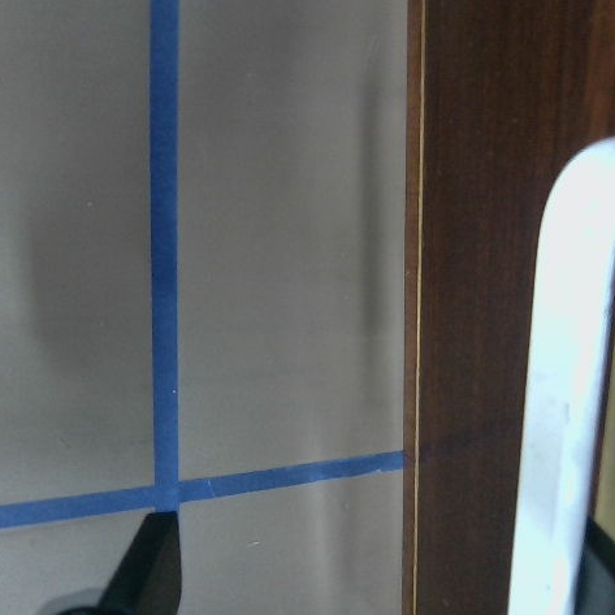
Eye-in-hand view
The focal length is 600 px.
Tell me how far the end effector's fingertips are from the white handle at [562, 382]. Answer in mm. 68 mm, roughly.
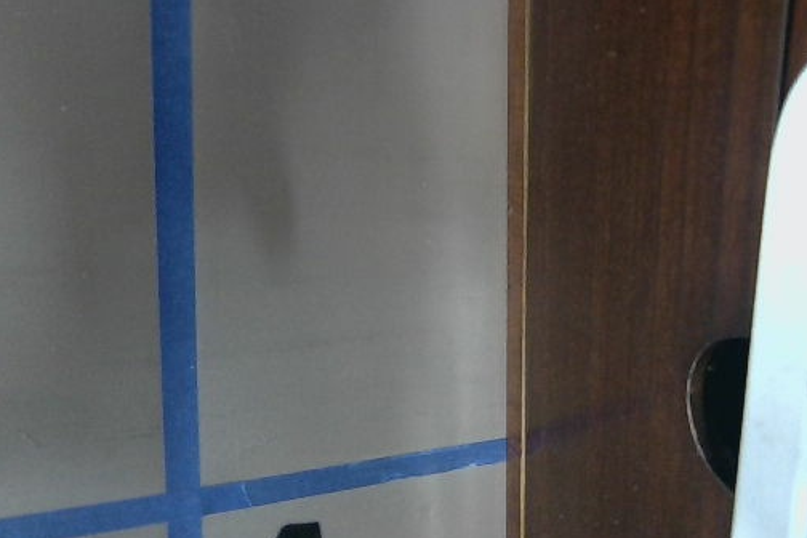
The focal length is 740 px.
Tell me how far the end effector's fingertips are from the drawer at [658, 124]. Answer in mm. 102 mm, roughly.
